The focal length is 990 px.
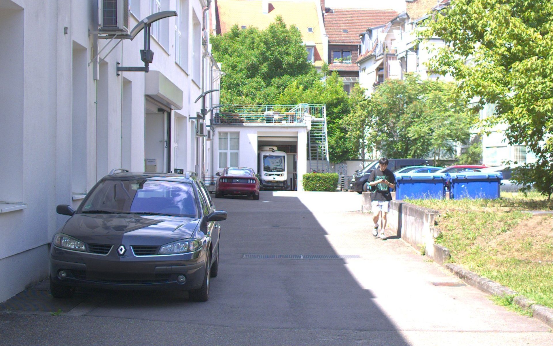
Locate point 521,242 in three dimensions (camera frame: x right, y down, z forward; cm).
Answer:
(398, 116, 1590)

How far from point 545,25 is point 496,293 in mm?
8114

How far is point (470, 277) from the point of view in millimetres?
14277

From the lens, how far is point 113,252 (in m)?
10.4

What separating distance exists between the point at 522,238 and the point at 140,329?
28.0 ft

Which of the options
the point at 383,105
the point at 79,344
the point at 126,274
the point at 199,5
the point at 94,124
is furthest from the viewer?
the point at 383,105

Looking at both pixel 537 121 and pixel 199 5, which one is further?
pixel 199 5

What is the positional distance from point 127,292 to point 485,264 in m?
6.81

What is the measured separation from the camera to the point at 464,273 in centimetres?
1472

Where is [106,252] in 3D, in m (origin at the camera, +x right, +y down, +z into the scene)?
(-1.77, 0.87, 10.39)

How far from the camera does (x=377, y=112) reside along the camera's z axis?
6578 centimetres

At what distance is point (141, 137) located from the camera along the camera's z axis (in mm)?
21529

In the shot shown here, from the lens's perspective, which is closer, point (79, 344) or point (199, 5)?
point (79, 344)

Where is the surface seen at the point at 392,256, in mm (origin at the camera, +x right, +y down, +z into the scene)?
(2159, 1577, 18035)

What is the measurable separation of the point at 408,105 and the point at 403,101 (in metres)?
3.35

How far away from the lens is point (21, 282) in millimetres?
11132

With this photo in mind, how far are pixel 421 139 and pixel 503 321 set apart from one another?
5670cm

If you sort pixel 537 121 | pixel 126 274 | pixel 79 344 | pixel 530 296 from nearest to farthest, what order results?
pixel 79 344 → pixel 126 274 → pixel 530 296 → pixel 537 121

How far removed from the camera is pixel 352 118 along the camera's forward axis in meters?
70.4

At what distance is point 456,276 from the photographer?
1502cm

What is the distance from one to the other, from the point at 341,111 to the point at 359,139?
17.9 ft

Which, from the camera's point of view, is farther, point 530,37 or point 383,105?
point 383,105

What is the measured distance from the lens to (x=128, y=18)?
1539cm
